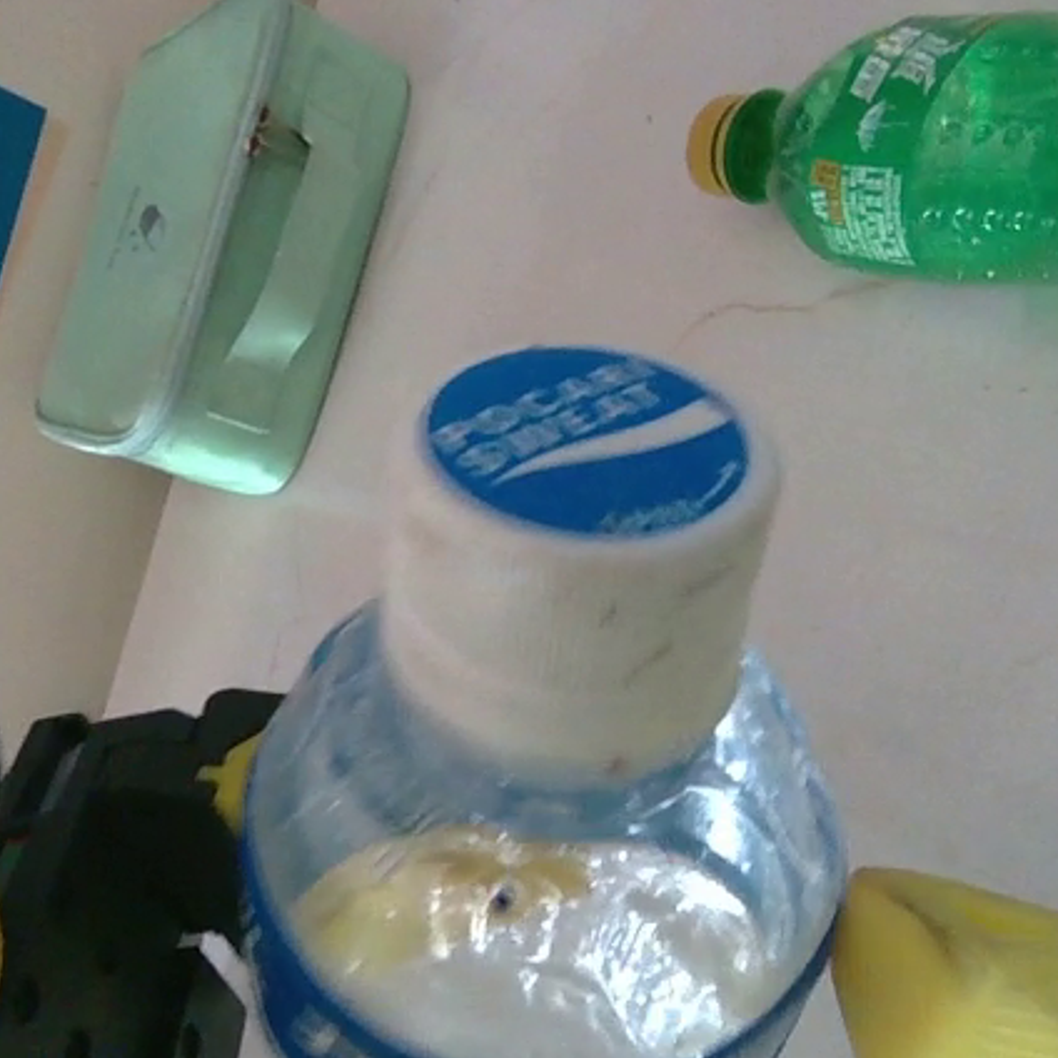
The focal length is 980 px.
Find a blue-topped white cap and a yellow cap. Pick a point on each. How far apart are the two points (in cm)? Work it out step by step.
Blue-topped white cap: at (587, 452), depth ≈ 7.7 cm
Yellow cap: at (714, 131), depth ≈ 29.4 cm
Offset in the image plane ≈ 14.6 cm
Depth offset = 29.4 − 7.7 = 21.7 cm
Distance = √(offset in the image plane² + depth offset²) = √(14.6² + 21.7²) = 26.2 cm
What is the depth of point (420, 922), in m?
0.091
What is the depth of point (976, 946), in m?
0.074
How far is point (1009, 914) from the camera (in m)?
0.081
